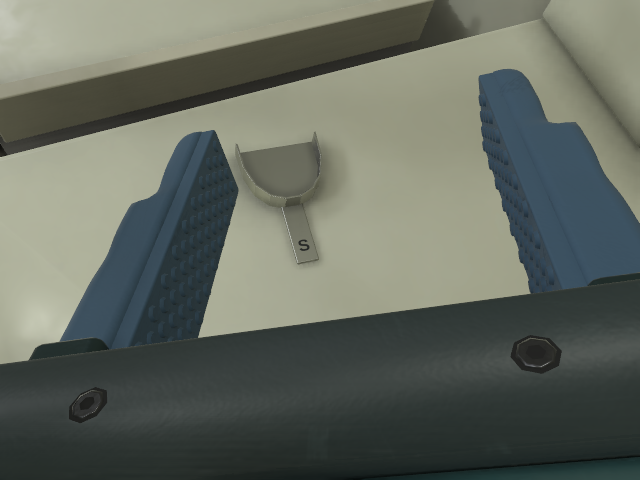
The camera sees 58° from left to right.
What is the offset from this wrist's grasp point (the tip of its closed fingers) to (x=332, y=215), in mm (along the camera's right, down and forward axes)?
(3, 7, 325)

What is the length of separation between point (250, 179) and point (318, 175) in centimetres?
5.5

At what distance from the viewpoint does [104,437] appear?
0.208 feet

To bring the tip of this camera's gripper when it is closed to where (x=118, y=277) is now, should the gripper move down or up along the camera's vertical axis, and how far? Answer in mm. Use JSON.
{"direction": "down", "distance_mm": 34}

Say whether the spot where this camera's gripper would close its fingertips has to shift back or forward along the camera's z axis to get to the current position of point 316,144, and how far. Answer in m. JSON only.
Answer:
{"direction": "forward", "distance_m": 0.334}

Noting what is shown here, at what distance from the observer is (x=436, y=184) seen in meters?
0.502

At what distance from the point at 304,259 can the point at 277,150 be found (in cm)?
10.3

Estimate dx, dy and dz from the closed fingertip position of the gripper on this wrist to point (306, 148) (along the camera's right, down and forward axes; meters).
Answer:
(-0.019, -0.052, 0.346)

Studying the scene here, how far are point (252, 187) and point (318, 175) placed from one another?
0.054 meters

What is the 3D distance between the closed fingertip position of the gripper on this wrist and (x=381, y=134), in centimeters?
37.6

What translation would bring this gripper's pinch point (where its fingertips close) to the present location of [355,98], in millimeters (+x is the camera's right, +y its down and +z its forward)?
(25, -103, 379)

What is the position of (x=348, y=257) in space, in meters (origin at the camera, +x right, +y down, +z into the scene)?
(0.023, 0.014, 0.461)

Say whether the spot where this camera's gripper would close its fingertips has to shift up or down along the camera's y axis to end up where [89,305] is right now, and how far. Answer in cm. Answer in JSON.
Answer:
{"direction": "down", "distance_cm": 3.8}

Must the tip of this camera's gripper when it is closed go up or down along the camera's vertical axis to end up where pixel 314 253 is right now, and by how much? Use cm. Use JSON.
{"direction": "down", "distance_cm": 3.7}

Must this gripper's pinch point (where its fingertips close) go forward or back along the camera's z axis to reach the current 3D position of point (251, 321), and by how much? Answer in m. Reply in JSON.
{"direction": "forward", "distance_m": 0.277}

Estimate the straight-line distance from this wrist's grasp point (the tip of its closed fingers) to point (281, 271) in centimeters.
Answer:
30.4

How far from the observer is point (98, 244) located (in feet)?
1.430

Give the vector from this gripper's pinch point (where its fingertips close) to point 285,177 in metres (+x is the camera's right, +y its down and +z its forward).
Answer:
(-0.036, -0.025, 0.331)

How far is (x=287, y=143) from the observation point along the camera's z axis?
498mm

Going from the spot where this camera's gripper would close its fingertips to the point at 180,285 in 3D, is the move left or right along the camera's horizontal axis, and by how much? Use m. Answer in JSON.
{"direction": "left", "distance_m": 0.035}
